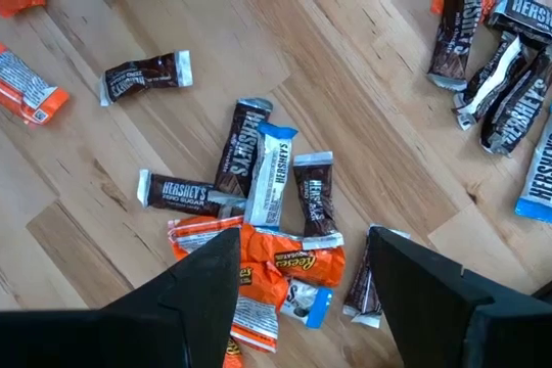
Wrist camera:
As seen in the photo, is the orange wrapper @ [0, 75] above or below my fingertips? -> above
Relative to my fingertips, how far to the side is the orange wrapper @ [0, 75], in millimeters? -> left 236 mm
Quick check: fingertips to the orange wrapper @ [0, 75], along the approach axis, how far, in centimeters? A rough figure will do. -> 18 cm
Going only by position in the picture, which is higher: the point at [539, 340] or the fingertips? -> the fingertips
